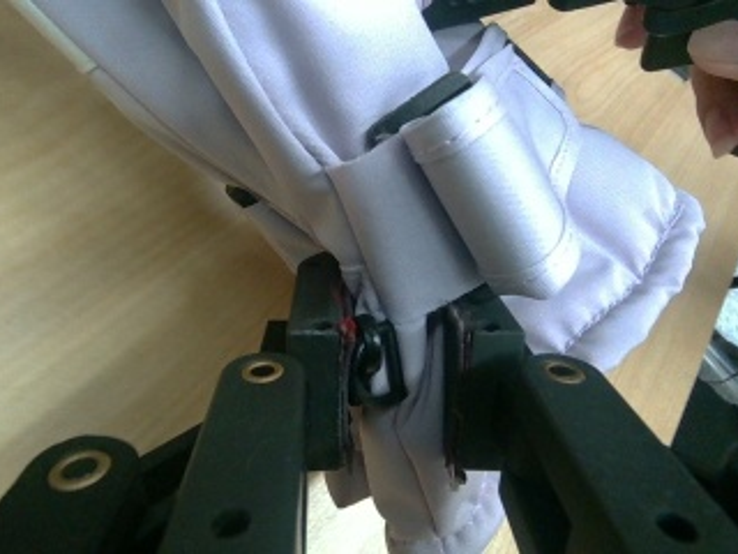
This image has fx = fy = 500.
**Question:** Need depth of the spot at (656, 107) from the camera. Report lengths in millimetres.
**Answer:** It's about 322 mm away.

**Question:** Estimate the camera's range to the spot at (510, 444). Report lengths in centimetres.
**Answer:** About 8.1 cm.

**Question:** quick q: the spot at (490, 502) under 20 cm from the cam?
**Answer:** Yep

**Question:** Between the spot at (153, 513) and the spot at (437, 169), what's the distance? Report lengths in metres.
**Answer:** About 0.061 m.

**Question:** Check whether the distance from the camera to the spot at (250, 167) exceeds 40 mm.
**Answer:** Yep

